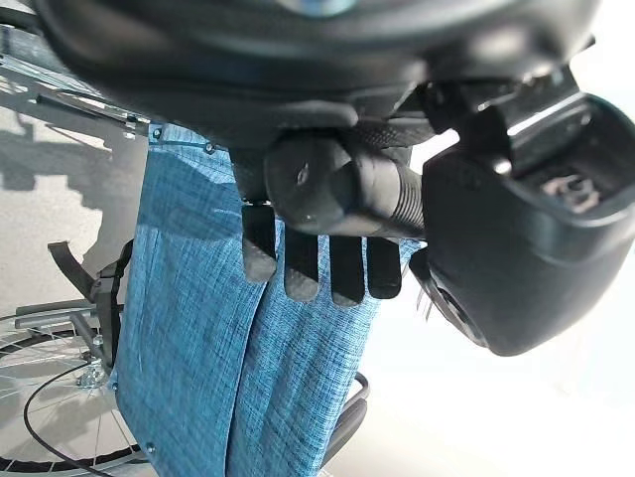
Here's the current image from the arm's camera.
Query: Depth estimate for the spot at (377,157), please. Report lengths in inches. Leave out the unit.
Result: 3.3
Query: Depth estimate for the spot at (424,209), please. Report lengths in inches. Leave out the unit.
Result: 2.9
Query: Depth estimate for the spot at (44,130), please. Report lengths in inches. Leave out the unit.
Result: 25.4
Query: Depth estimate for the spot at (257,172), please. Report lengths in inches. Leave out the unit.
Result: 4.2
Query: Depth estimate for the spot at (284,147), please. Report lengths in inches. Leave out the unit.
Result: 3.1
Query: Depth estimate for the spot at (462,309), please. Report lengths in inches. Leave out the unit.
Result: 3.1
